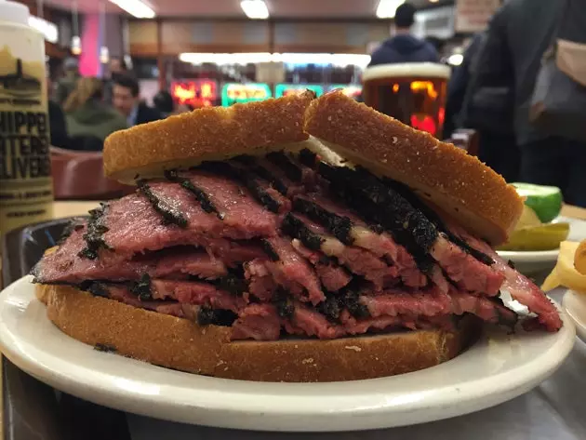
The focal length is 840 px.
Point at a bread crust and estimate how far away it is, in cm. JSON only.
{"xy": [245, 355], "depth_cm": 29.3}
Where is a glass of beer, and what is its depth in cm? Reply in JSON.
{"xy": [409, 93], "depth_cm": 70.2}
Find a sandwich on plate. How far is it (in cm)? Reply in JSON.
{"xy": [289, 247], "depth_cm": 30.4}
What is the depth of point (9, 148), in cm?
48.2
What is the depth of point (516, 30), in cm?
96.2
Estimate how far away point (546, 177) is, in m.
0.941
